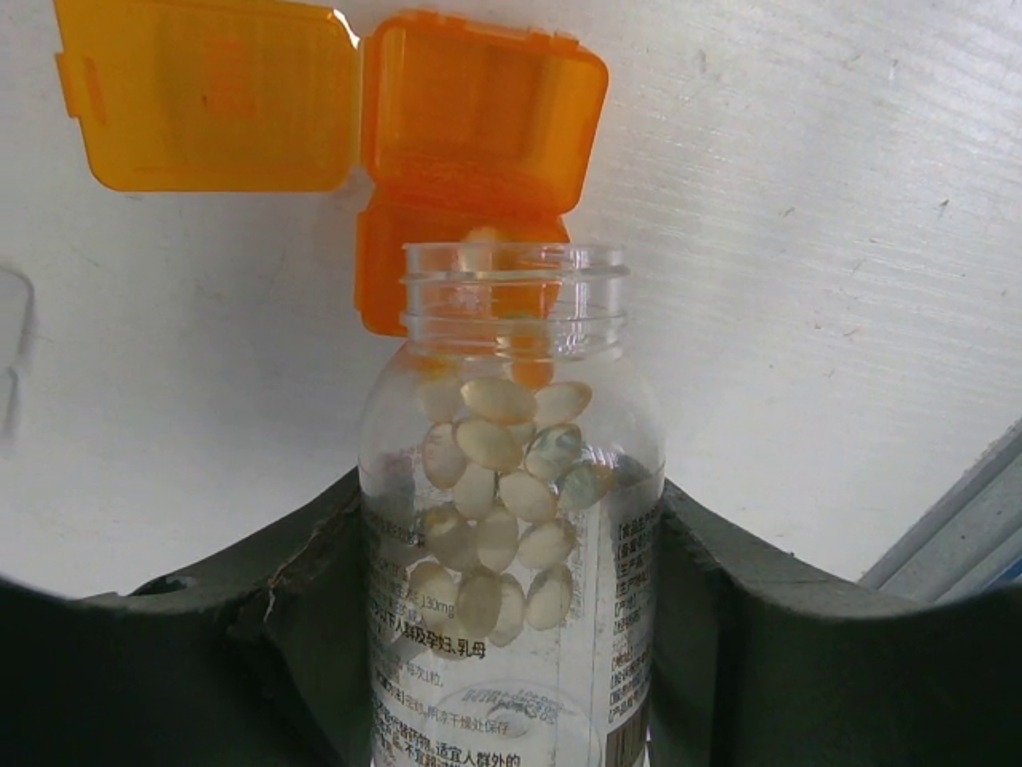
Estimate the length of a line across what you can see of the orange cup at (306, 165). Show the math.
True size ~ 7.8 cm
Endpoints: (86, 150), (581, 185)
Apparent size = sqrt((581 - 86)**2 + (185 - 150)**2) = 496 px
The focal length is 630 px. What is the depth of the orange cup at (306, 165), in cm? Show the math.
Distance = focal length * true size / apparent size = 630 * 7.8 / 496 = 9.9 cm
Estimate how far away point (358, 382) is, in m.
0.163
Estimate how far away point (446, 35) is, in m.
0.098
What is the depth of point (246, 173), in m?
0.101
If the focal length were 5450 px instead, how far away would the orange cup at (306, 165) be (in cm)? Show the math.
Distance = focal length * true size / apparent size = 5450 * 7.8 / 496 = 85.7 cm
